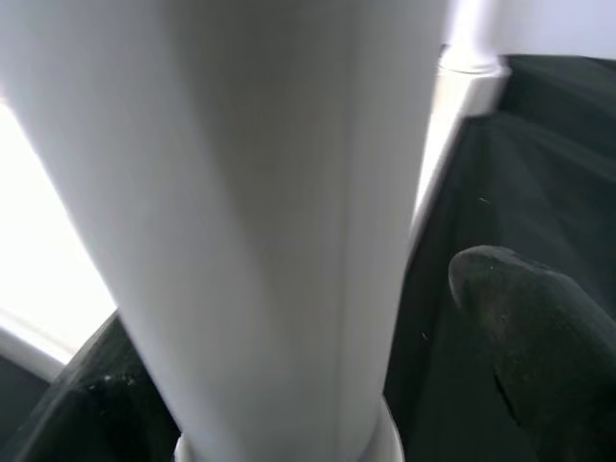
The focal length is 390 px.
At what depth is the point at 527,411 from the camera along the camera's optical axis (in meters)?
0.071

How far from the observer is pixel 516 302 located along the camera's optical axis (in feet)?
0.239

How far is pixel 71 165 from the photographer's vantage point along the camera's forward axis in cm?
6.8

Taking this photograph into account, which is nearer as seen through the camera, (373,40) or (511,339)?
(373,40)

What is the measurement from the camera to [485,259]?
0.298 ft

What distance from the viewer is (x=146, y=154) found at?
0.046m

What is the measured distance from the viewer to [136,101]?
0.133ft

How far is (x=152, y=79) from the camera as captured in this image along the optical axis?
39 millimetres

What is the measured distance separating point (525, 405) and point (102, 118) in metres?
0.086

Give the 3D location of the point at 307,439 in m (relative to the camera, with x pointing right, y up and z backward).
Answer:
(0.000, -0.035, -0.064)

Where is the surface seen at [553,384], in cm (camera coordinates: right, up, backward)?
(4.1, -2.7, -6.5)

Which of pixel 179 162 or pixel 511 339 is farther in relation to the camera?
pixel 511 339

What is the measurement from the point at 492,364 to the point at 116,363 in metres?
0.072

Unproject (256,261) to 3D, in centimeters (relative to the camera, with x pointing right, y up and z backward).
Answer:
(-0.8, -0.5, -5.9)

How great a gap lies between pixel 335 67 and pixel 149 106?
2.2 cm

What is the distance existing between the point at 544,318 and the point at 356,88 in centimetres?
5.1

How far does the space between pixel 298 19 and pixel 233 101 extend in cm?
1.2

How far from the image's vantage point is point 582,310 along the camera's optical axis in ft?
0.209

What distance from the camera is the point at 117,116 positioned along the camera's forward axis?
55mm
